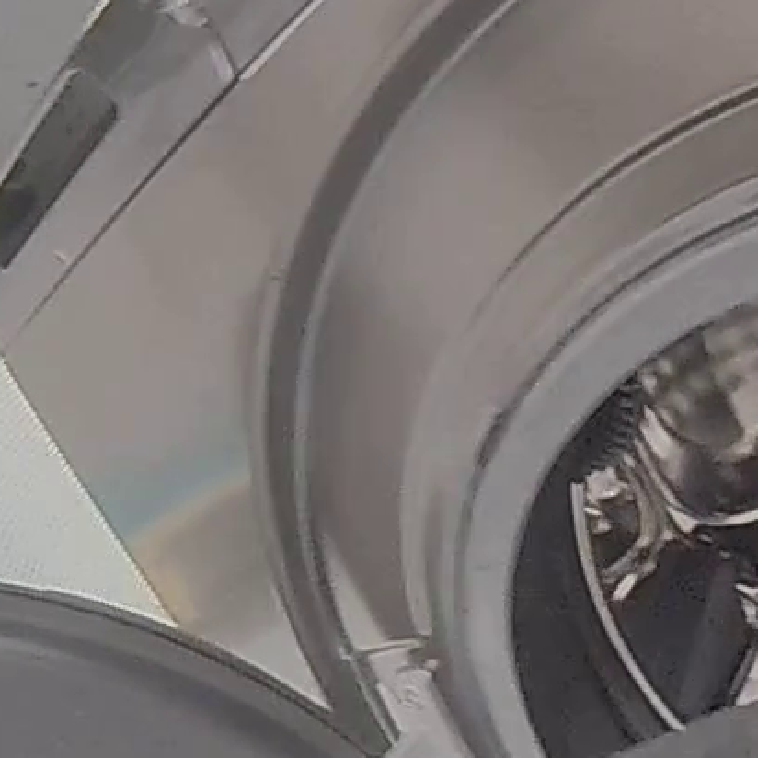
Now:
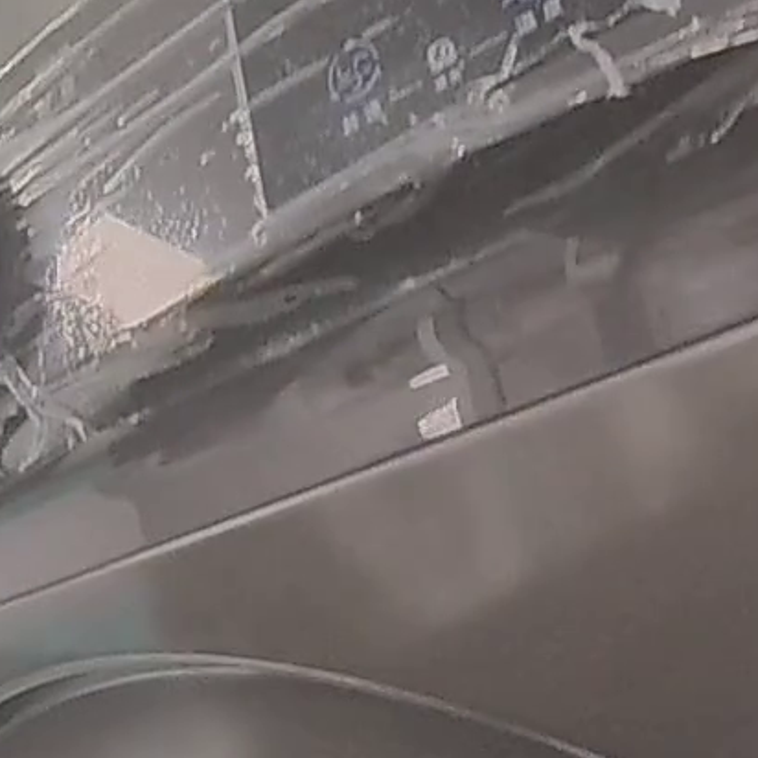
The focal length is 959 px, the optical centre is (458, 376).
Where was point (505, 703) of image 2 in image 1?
out of view
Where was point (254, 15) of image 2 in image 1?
out of view
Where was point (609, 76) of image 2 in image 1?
out of view
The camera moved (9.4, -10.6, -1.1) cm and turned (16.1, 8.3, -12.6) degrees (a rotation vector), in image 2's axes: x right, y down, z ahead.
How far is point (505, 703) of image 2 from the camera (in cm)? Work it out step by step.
In image 1: out of view, so can't triangulate
Depth by eye ≈ 16.8 cm
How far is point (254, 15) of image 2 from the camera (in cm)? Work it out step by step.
In image 1: out of view, so can't triangulate
Depth by eye ≈ 17.4 cm
